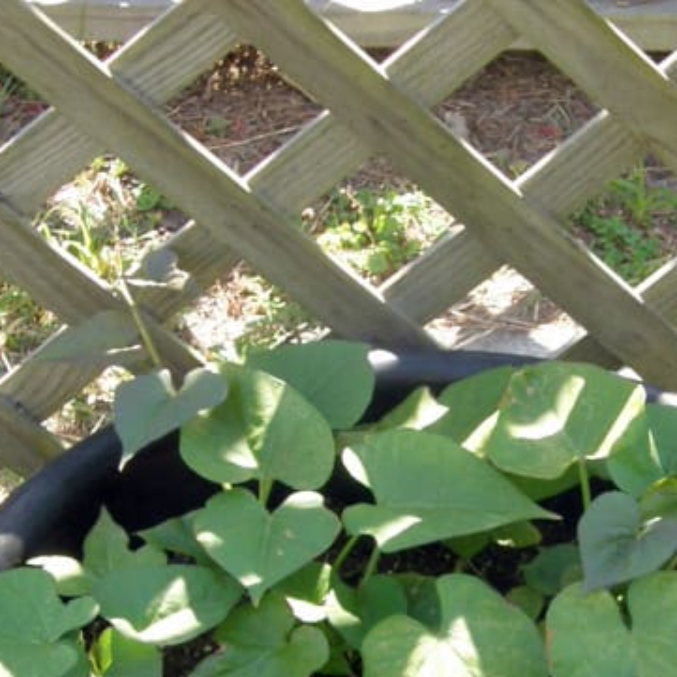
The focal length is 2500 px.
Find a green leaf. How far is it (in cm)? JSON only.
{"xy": [428, 490], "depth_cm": 142.6}
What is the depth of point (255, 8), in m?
1.476
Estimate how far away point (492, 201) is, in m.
1.564
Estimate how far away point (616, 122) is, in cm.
153.5
